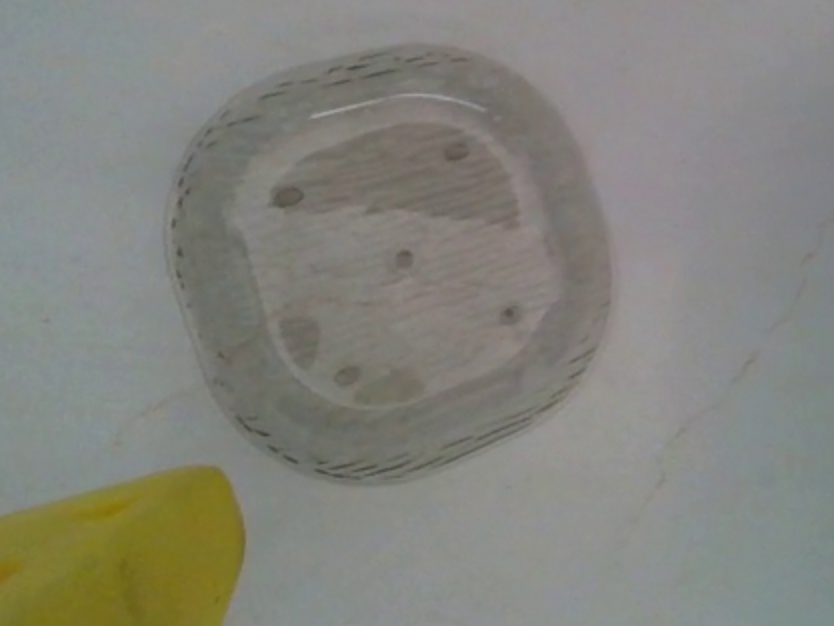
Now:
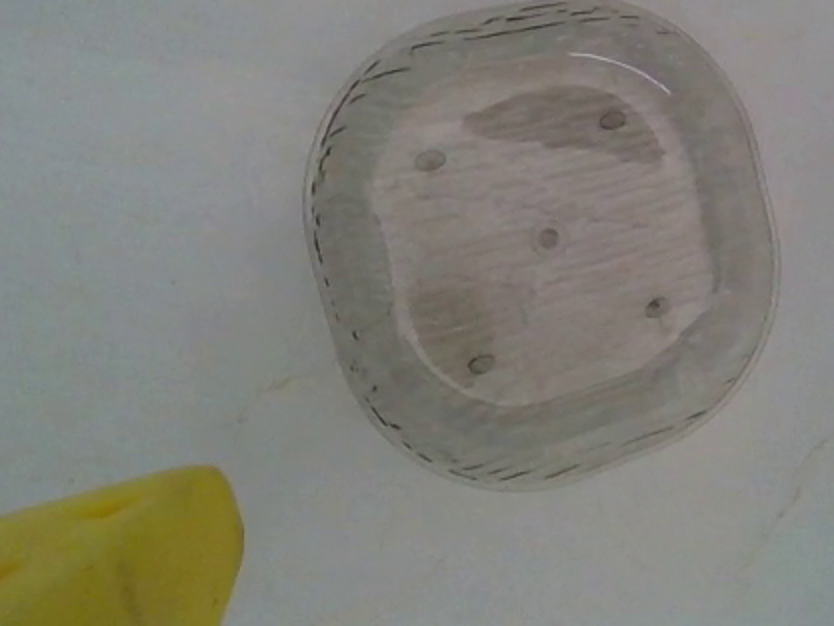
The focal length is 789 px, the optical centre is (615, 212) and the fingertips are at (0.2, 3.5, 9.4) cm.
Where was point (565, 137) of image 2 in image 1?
[413, 168]
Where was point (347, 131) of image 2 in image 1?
[204, 174]
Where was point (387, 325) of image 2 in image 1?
[254, 345]
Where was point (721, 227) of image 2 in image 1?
[563, 238]
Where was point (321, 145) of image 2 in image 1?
[178, 186]
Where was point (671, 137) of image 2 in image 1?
[512, 162]
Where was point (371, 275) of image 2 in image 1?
[236, 302]
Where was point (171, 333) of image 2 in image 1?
[42, 367]
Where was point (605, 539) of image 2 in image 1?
[473, 527]
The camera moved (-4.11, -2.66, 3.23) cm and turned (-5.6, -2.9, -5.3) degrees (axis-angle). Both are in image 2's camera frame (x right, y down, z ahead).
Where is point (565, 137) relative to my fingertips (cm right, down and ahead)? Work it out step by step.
Match in image 1: (413, 168)
Lens distortion: small
Without the rotation = (413, 168) rotated by (5.6, 2.9, 5.3) degrees = (461, 74)
Disparity in x = 461 - 565 = -104 px
Pixels from centre = 461 - 615 = -154 px
Depth = (focal length × move right - pixels from centre × move ahead) / disparity = (789 × (-4.11) - (-154) × 3.23) / (-104) = (-3242.79 - (-497.42)) / (-104) = -2745.37 / (-104) = 26.4 cm
Right of the camera = (x - centre x) × depth / focal length = (565 - 615) × 26.4 / 789 = -1.7 cm
Down from the camera = (y - centre y) × depth / focal length = (137 - 212) × 26.4 / 789 = -2.5 cm
Offset = (right, down, depth) - fingertips = (-1.7, -2.5, 26.4) - (0.2, 3.5, 9.4) = (-1.9, -6.0, 17.0) cm
Between the fingers? no
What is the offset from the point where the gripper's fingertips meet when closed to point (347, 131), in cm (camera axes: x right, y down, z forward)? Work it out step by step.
Match in image 1: (204, 174)
Lens distortion: small
Without the rotation = (204, 174) rotated by (5.6, 2.9, 5.3) degrees = (258, 62)
Disparity in x = 258 - 347 = -89 px
Pixels from centre = 258 - 615 = -357 px
Depth = (focal length × move right - pixels from centre × move ahead) / disparity = (789 × (-4.11) - (-357) × 3.23) / (-89) = (-3242.79 - (-1153.11)) / (-89) = -2089.68 / (-89) = 23.5 cm
Right of the camera = (x - centre x) × depth / focal length = (347 - 615) × 23.5 / 789 = -8.0 cm
Down from the camera = (y - centre y) × depth / focal length = (131 - 212) × 23.5 / 789 = -2.4 cm
Offset = (right, down, depth) - fingertips = (-8.0, -2.4, 23.5) - (0.2, 3.5, 9.4) = (-8.2, -5.9, 14.1) cm
Between the fingers? no
